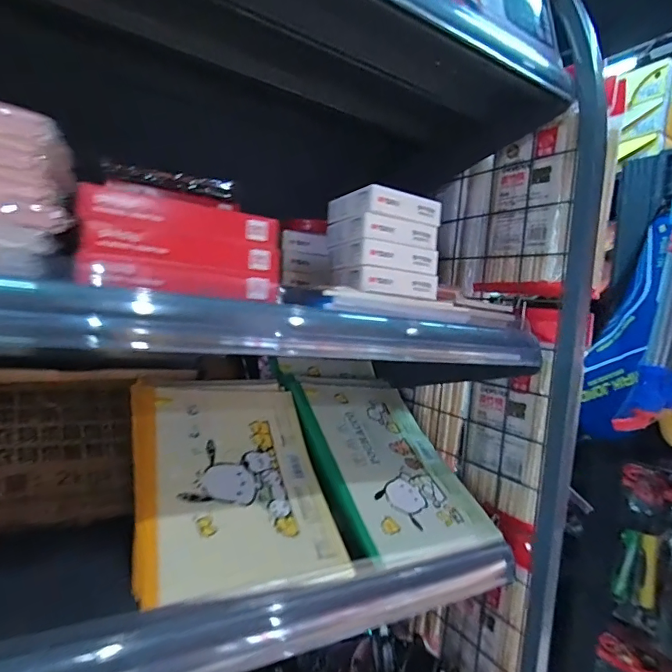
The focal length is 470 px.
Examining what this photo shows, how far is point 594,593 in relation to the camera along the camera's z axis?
1710 mm

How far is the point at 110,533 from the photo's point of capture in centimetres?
49.8

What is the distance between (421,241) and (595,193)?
19.6cm

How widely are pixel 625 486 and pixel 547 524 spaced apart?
4.058ft

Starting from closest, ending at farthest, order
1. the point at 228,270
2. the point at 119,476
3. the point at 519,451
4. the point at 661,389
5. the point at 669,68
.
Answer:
the point at 228,270 < the point at 119,476 < the point at 519,451 < the point at 661,389 < the point at 669,68

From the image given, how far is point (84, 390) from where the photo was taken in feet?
1.771

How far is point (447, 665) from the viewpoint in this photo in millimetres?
606

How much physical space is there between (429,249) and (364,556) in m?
0.309

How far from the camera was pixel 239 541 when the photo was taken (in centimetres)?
42.4

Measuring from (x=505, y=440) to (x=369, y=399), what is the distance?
19.2 cm

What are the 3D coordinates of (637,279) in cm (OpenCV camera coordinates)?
(97.4, -18.3, 150.3)

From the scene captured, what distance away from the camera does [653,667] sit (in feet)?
4.493

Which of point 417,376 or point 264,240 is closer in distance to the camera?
point 264,240

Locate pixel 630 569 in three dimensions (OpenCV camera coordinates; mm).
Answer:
(916, 726, 1448)

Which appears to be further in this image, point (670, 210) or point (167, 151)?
point (670, 210)

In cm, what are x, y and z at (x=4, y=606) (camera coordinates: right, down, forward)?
(-30.4, 24.8, 42.7)

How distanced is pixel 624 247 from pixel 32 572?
69.24 inches

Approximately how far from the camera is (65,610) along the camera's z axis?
45.6 cm

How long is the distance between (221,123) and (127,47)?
0.459ft

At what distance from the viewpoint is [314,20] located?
0.483 m

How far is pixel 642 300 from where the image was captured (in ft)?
4.841

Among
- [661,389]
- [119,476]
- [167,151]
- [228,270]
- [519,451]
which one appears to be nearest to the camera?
[228,270]

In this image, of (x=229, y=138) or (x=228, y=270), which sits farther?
(x=229, y=138)
